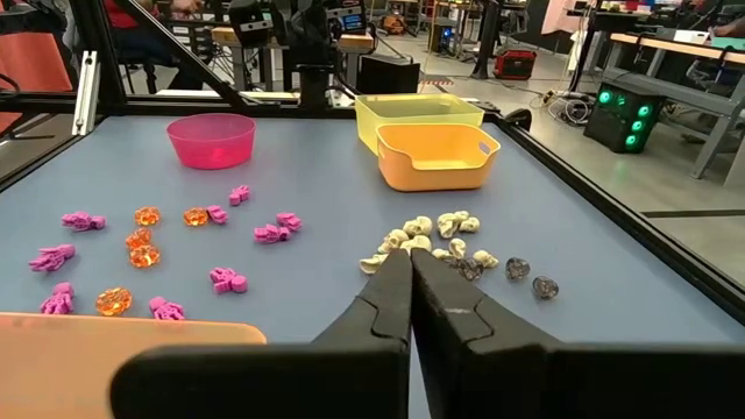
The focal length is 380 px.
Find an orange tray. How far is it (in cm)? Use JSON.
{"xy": [435, 156], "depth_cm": 56.5}
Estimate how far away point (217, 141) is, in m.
0.48
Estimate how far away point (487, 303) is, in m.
0.07
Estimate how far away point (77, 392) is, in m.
0.20
